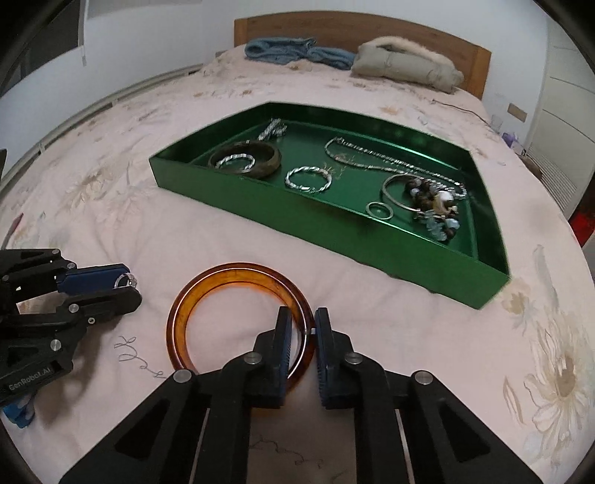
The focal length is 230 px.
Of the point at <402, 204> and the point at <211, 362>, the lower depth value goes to the point at <211, 362>.
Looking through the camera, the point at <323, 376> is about 7.4 centimetres away.
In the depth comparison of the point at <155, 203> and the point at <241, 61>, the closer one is the point at <155, 203>.
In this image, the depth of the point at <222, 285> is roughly 12.3 centimetres.
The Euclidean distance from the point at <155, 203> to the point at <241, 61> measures 145.6 centimetres.
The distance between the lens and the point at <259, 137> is 24.9 centimetres.
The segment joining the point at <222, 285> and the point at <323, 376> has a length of 7.7 centimetres.
